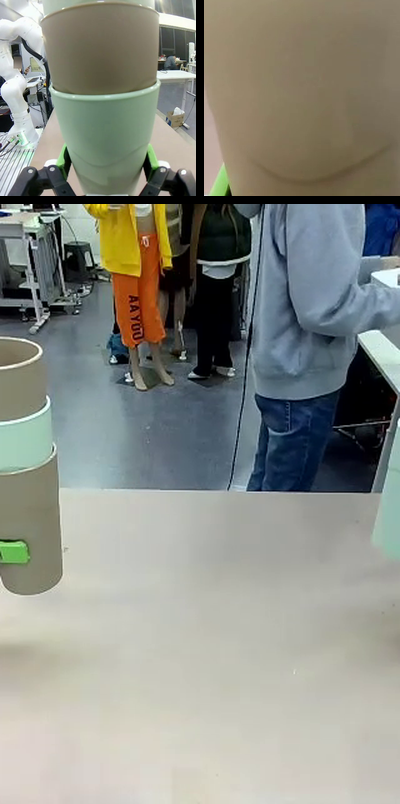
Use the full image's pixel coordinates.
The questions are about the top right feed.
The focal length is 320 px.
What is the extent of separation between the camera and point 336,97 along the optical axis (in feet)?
0.238

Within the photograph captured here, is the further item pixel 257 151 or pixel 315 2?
pixel 257 151

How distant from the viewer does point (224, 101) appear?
0.272 feet

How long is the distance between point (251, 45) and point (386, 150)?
0.044m

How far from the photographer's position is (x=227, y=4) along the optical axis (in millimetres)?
67

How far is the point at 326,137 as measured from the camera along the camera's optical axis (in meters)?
0.078

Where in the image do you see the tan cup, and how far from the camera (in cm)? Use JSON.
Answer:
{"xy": [325, 114], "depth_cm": 7.5}

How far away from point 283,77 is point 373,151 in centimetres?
3.1

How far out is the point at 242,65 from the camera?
0.240 feet

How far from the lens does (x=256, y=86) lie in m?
0.075

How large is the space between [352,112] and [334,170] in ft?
0.060

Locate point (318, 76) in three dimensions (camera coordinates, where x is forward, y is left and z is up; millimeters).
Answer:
(70, -3, 5)

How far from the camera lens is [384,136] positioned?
0.265ft

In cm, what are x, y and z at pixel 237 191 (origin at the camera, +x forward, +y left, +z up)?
(10.1, 2.1, -3.0)

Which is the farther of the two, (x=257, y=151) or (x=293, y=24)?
(x=257, y=151)

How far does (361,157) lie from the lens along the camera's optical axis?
83mm
